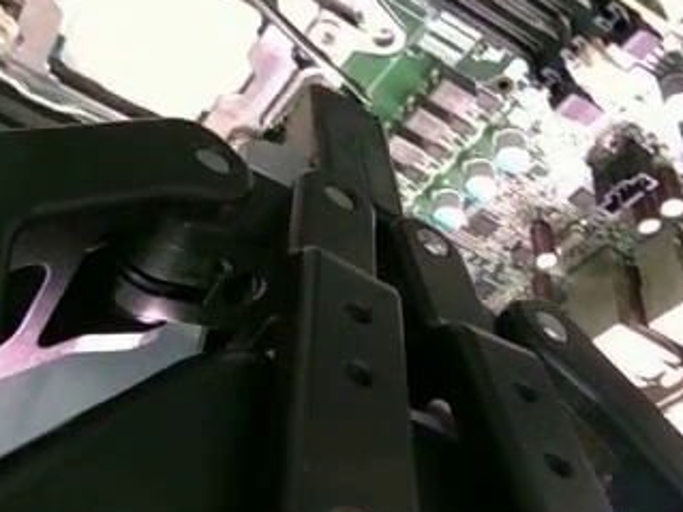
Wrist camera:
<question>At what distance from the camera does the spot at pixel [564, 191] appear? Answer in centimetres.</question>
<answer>23.8 centimetres</answer>
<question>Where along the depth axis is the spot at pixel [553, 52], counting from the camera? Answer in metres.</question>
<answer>0.198 metres</answer>
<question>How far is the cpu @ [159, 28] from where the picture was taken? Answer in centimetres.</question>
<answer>20.0 centimetres</answer>
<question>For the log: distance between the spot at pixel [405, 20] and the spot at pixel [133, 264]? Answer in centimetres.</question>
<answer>11.7 centimetres</answer>
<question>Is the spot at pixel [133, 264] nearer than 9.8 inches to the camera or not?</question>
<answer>yes</answer>
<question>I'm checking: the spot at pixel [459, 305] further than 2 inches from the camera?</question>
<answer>yes</answer>
